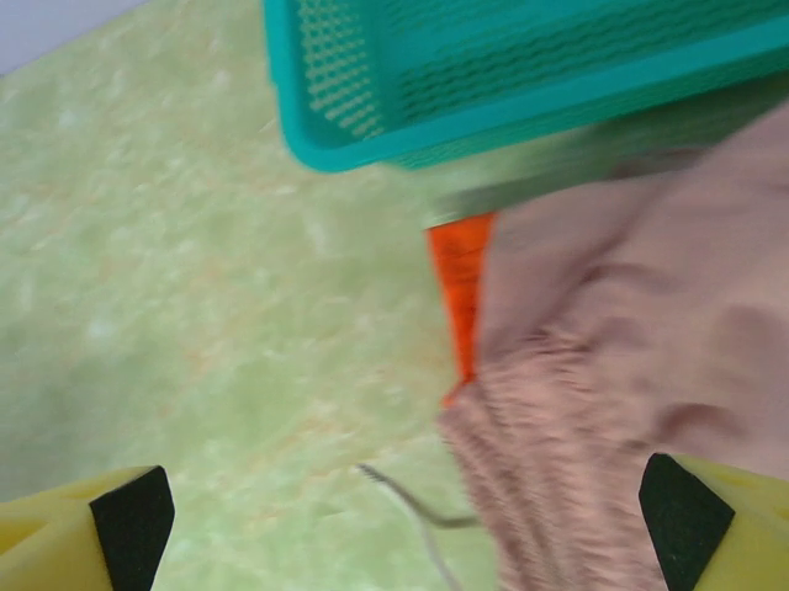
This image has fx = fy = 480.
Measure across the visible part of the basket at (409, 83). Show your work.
Real span ≈ 26.0 cm
Edges: (275, 85), (725, 85)
Span in pixels = 725 - 275 = 450 px
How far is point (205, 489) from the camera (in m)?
0.37
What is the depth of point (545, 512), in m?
0.19
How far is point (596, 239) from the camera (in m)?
0.21
